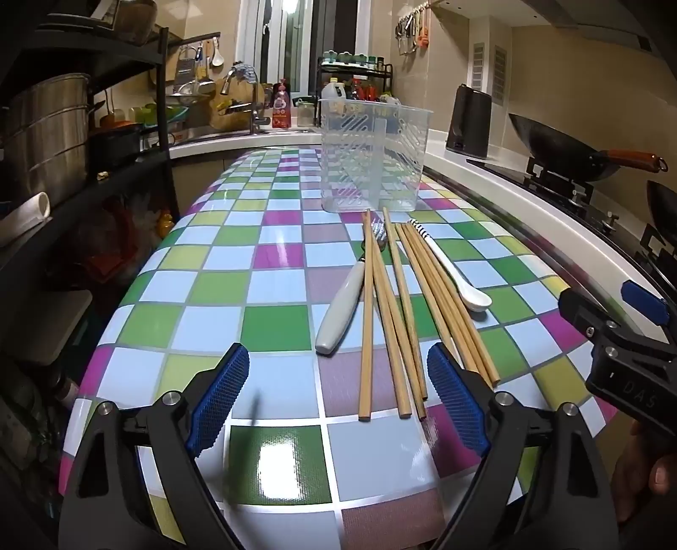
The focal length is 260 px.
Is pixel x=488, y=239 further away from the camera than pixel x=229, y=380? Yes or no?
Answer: Yes
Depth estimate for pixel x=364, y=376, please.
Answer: Maybe 142 millimeters.
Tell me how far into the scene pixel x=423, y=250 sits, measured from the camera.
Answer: I'd say 265 millimeters.
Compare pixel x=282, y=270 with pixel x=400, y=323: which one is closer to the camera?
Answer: Pixel x=400, y=323 is nearer the lens.
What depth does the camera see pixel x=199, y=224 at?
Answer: Roughly 295 millimeters.
